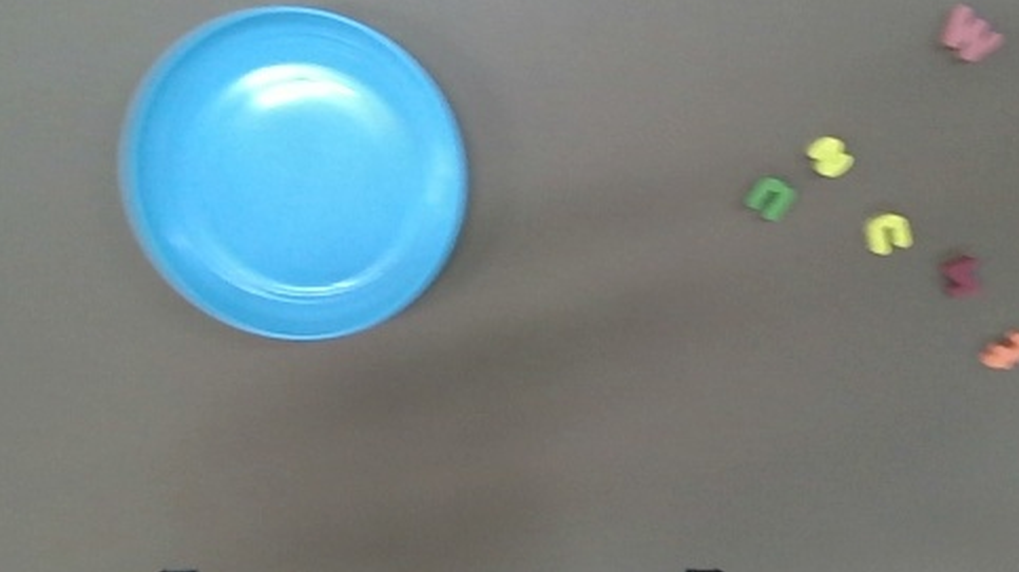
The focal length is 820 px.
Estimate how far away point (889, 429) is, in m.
0.575
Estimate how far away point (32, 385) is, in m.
0.527
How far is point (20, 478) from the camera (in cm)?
54.3
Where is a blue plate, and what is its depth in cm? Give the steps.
Pixel: (294, 159)
Opposite edges: (121, 173), (465, 173)
Size in pixels = 465 − 121 = 344 px
Physical size ≈ 20.0 cm
Depth = focal length × physical size ÷ size in pixels = 820 × 20.0 ÷ 344 = 47.7 cm
